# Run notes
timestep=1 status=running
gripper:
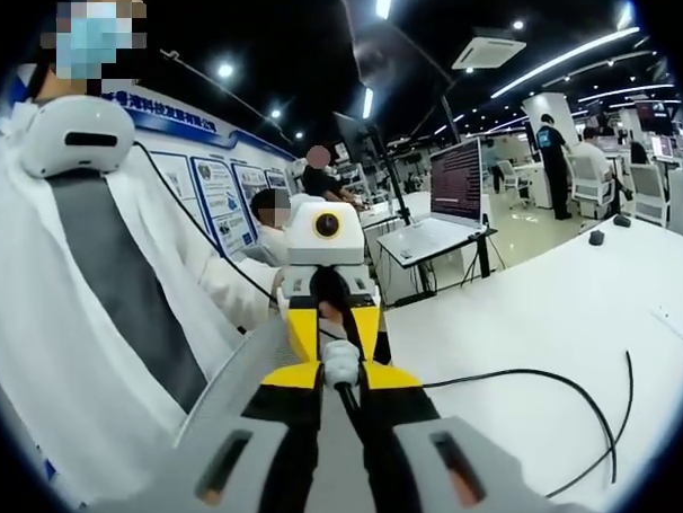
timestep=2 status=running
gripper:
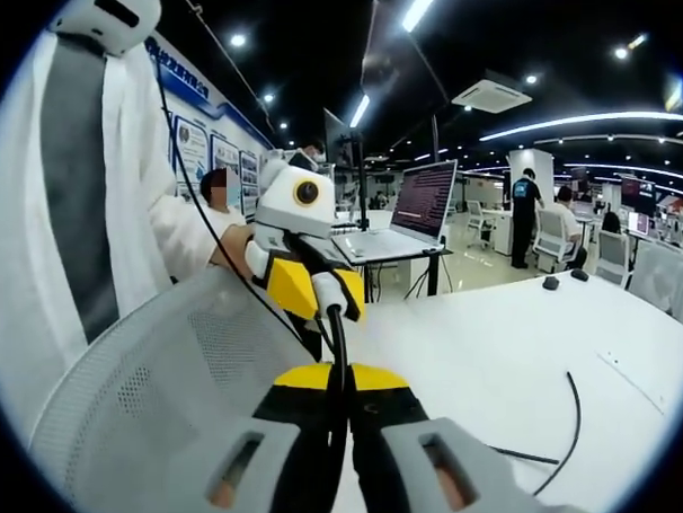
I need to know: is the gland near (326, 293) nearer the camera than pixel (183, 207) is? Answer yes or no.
Yes
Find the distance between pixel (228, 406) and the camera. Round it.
0.2 metres
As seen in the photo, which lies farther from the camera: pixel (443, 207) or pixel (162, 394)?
Pixel (443, 207)
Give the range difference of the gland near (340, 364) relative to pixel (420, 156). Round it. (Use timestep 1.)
-4.5 metres
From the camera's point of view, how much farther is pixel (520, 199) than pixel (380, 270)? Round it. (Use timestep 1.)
1.6 metres
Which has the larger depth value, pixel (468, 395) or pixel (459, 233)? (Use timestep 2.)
Pixel (459, 233)
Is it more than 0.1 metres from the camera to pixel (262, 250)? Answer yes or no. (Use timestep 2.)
Yes
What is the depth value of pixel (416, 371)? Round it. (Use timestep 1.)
0.4 metres
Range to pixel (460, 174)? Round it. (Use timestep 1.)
0.6 metres
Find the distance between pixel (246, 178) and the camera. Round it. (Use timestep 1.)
2.8 metres
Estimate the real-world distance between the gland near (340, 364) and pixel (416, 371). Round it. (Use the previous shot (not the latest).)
0.4 metres
